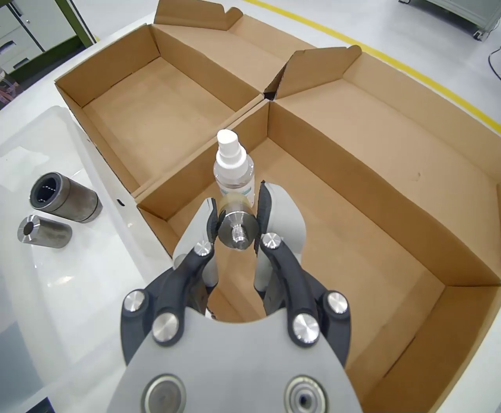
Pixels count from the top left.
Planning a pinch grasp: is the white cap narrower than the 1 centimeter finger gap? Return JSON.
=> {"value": false}
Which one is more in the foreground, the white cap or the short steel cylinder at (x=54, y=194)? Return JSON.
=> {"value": "white cap"}
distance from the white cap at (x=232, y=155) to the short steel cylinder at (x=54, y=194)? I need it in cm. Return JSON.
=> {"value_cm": 23.1}
